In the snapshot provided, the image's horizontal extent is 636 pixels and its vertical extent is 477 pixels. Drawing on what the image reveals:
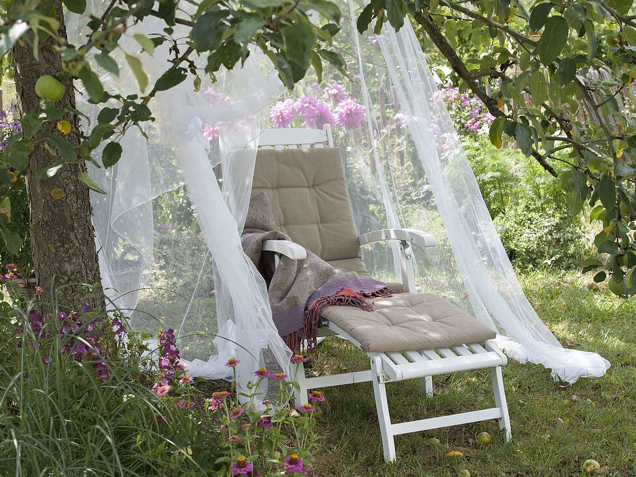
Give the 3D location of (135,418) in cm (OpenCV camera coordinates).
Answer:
(-49, 49, 185)

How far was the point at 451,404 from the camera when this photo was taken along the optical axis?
3.01 meters

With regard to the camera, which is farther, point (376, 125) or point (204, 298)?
point (376, 125)

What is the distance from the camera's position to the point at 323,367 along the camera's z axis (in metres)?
3.46

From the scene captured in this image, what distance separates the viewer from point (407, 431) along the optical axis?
2521mm

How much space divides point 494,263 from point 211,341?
143 centimetres

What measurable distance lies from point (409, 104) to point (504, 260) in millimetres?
895

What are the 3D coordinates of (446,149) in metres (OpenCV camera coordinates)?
(0.63, -0.43, 3.30)

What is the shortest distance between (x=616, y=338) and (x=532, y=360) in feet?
2.32

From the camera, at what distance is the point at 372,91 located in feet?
11.4

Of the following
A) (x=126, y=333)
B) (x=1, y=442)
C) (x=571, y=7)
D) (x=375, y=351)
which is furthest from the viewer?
(x=375, y=351)

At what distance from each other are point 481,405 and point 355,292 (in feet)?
2.46

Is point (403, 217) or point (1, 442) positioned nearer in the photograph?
point (1, 442)

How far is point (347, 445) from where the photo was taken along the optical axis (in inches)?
104

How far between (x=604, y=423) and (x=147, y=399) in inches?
76.5

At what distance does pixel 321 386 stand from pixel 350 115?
1.47 meters

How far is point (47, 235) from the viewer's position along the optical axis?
7.25 feet

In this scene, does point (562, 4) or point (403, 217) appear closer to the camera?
point (562, 4)

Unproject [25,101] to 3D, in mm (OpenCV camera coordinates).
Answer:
(-928, -434, 2168)

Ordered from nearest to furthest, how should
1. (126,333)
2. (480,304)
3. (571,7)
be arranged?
(571,7)
(126,333)
(480,304)

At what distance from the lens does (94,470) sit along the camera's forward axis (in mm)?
1599

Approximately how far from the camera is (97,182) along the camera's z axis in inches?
98.4

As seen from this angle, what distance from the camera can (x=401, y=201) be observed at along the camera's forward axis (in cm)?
360
